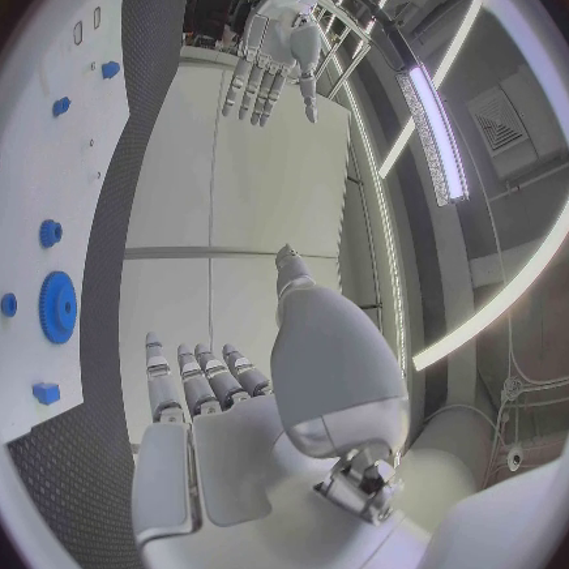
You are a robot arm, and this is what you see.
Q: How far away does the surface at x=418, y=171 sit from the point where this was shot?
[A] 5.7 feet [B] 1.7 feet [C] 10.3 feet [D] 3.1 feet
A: A
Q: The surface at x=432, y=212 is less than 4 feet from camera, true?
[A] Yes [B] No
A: B
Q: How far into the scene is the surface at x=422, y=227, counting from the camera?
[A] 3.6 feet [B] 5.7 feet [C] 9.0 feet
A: B
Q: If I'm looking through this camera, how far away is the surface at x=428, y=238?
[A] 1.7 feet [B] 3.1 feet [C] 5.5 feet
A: C
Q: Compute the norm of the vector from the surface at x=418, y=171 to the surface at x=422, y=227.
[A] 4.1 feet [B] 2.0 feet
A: B
